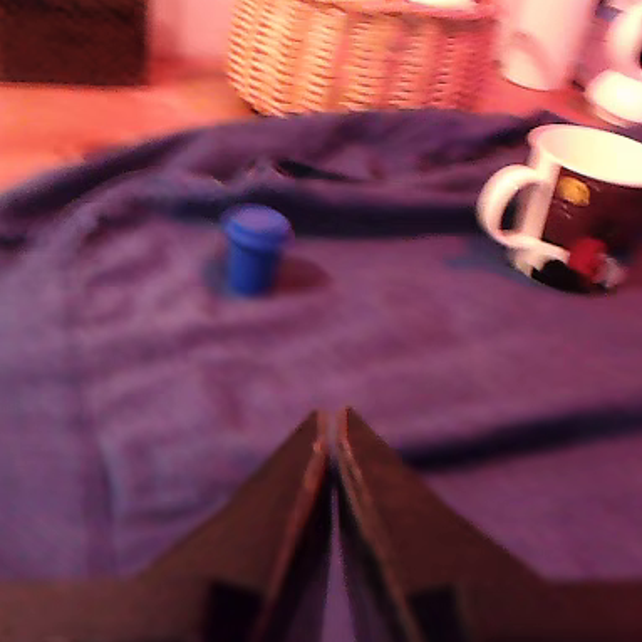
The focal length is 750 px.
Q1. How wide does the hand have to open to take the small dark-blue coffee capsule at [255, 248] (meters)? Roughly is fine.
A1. 0.03 meters

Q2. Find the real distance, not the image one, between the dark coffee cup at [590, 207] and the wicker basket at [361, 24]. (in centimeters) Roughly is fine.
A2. 22 centimeters

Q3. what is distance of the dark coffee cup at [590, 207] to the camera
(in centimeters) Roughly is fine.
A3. 44 centimeters

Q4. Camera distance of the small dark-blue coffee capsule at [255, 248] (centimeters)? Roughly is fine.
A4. 39 centimeters

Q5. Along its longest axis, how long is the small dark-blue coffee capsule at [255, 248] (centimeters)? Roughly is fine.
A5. 5 centimeters

